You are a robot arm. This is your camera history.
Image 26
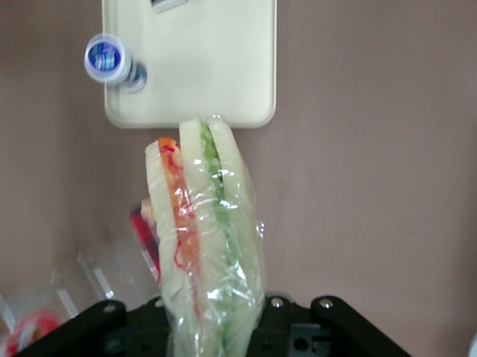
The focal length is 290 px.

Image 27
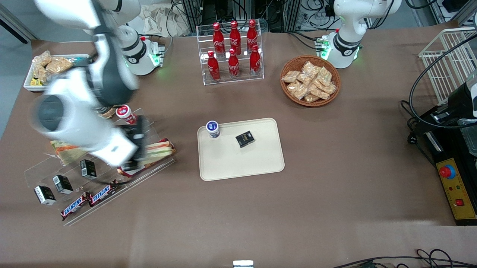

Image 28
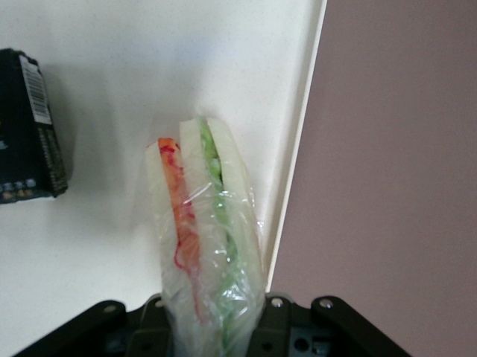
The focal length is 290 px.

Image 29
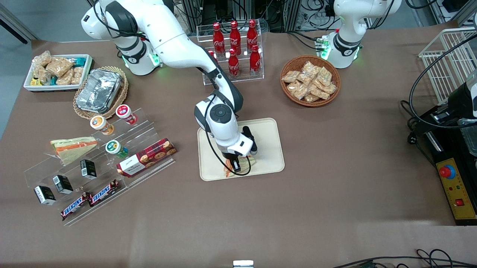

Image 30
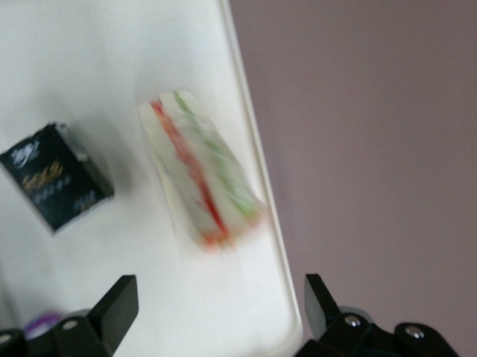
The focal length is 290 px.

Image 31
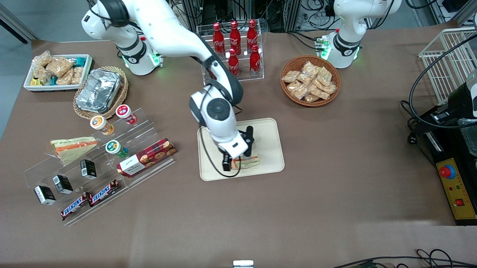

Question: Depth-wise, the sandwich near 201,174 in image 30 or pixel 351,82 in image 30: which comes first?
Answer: sandwich near 201,174 in image 30

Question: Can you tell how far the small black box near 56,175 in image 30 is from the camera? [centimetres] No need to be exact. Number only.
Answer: 22

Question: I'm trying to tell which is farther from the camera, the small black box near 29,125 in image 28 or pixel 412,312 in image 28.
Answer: pixel 412,312 in image 28

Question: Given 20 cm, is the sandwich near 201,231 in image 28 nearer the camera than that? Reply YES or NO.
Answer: YES

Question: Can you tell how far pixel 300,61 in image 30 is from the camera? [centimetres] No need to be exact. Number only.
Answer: 27

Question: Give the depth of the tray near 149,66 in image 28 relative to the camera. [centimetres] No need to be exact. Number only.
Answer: 18

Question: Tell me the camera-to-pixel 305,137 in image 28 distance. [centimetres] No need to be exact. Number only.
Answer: 21

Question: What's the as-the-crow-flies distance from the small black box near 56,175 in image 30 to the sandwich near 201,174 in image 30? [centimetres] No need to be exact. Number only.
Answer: 12

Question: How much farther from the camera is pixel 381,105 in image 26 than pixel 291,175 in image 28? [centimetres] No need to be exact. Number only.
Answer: 23

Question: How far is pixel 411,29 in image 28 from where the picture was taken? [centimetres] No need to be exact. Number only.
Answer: 22

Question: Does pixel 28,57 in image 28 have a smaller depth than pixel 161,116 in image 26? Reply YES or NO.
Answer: YES

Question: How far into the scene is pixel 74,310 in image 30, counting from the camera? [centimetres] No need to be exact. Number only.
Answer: 26

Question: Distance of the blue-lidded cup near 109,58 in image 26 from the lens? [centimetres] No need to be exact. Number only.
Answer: 36

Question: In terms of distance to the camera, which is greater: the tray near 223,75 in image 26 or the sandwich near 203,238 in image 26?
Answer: tray

